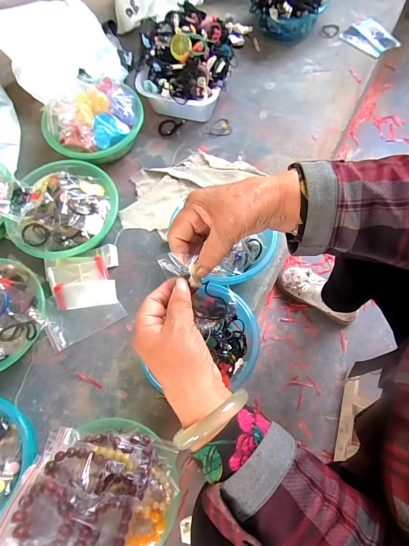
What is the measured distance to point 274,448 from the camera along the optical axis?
195 mm

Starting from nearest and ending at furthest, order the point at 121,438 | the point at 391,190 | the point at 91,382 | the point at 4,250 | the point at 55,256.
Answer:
1. the point at 391,190
2. the point at 121,438
3. the point at 91,382
4. the point at 55,256
5. the point at 4,250

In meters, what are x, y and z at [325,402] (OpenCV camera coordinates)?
(0.323, 0.348, 0.648)

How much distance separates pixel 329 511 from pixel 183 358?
16.3 cm

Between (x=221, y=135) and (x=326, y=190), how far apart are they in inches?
23.87

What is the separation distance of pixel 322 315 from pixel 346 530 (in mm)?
622

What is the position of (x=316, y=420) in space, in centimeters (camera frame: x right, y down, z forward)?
(29.4, 39.1, 63.5)

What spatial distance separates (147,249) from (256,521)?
58.0 cm

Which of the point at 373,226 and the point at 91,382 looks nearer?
the point at 373,226

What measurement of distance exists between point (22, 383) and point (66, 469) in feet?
0.883

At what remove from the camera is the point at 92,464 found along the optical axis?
14.89 inches

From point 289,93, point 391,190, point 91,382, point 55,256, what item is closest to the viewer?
point 391,190

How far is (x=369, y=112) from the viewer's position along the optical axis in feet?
3.392

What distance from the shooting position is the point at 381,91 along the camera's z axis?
106.6 centimetres

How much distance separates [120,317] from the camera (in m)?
0.604

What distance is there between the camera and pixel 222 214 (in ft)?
0.852

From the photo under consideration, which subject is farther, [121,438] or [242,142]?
[242,142]

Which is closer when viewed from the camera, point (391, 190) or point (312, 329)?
point (391, 190)

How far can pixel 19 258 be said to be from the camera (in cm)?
70.6

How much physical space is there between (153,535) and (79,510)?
144 millimetres

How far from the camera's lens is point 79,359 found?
22.91 inches

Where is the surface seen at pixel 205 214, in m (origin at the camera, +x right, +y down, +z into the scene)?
(0.003, -0.052, 0.272)

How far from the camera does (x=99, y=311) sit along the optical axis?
24.02 inches
